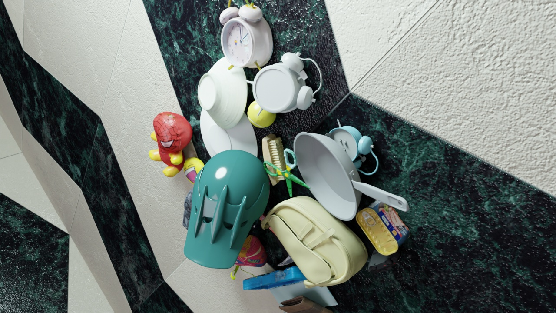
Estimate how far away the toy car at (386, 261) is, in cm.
82.2
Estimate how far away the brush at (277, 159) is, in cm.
94.1
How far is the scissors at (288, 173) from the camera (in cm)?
89.3
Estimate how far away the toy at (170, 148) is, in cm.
119.6
